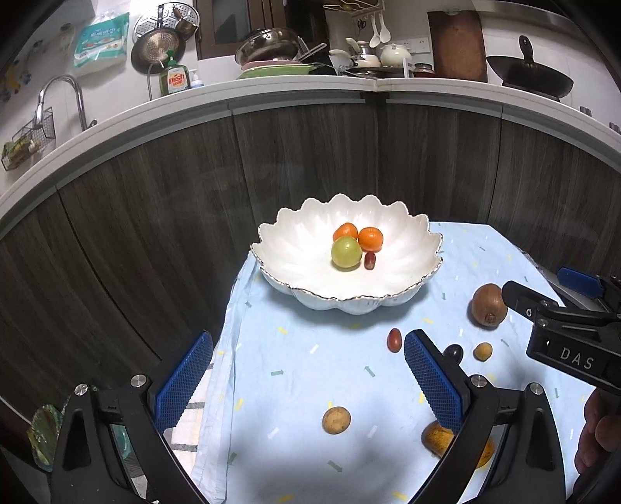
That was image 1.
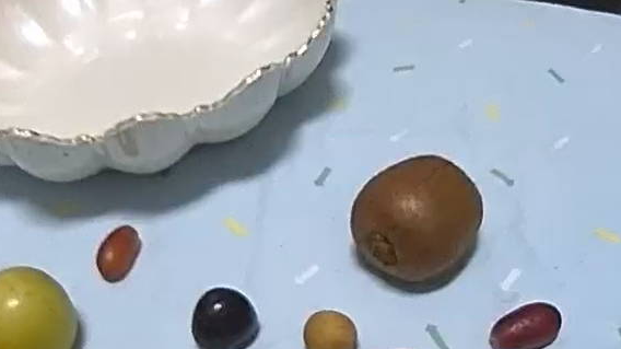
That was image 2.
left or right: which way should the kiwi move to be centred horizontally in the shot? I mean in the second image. left
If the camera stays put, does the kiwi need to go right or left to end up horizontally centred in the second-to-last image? left
